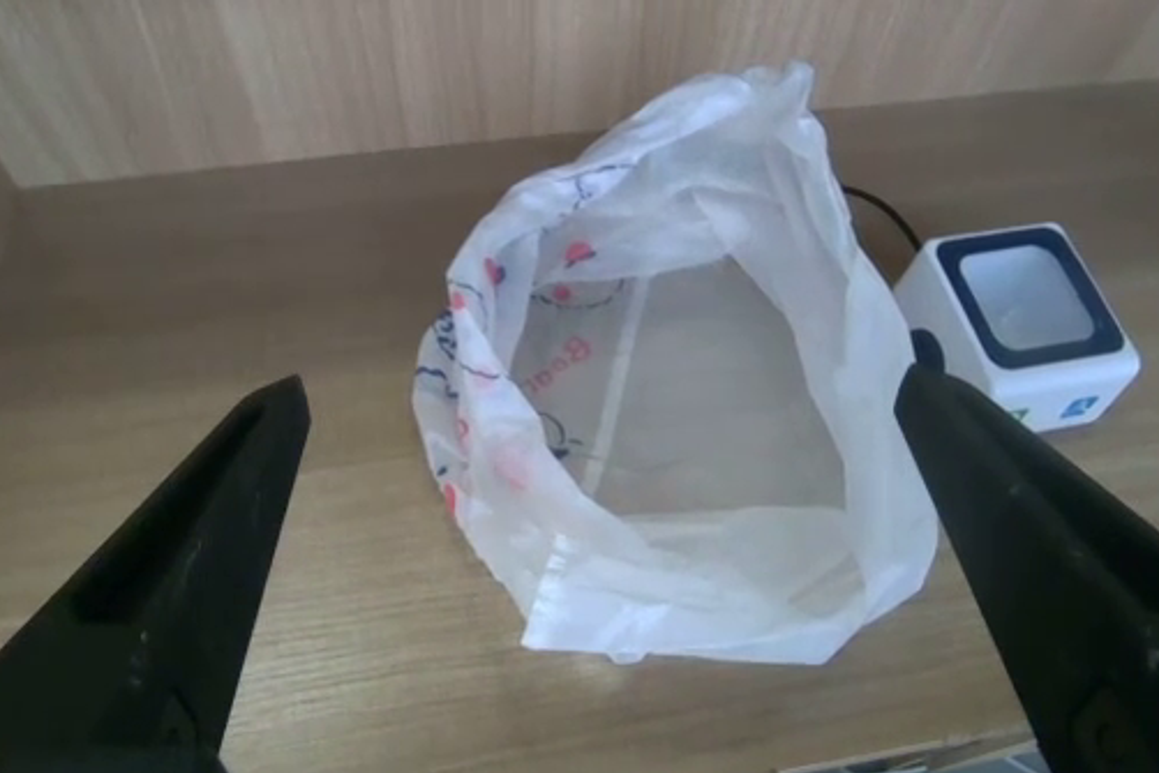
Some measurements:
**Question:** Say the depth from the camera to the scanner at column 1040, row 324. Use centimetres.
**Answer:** The depth is 41.5 centimetres.

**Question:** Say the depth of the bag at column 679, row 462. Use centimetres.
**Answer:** The depth is 42.6 centimetres.

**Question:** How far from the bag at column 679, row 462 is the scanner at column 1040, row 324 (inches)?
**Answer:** Straight line: 8.3 inches.

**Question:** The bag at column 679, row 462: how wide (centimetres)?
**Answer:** Probably around 24.0 centimetres.

